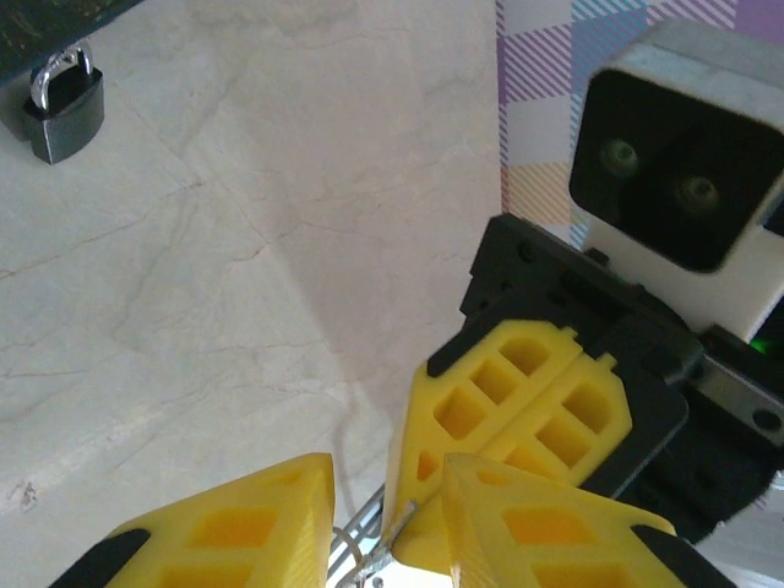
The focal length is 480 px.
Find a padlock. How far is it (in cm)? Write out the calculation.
Location: (64, 107)
Endpoints: (24, 124), (102, 85)
Apparent size = sqrt((102 - 24)**2 + (124 - 85)**2) = 87 px
Real size ~ 3.0 cm
Distance from the camera = focal length * real size / apparent size = 480 * 3.0 / 87 = 16.6 cm
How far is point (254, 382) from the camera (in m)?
0.295
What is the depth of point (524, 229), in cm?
15.2
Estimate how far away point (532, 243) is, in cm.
14.7
